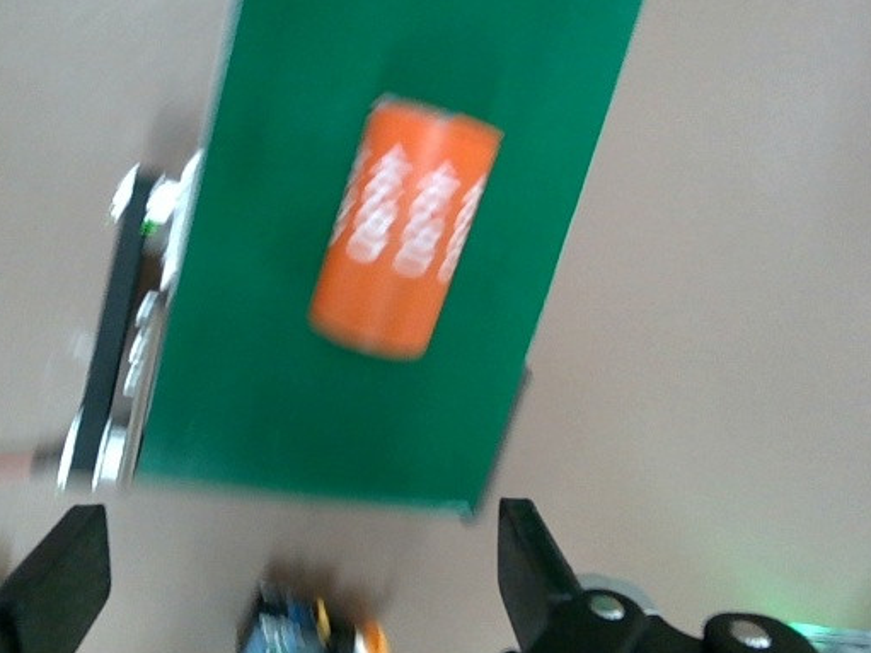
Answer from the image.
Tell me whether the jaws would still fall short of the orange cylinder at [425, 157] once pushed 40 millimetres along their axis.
Yes
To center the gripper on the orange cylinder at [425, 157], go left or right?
I'd say right.
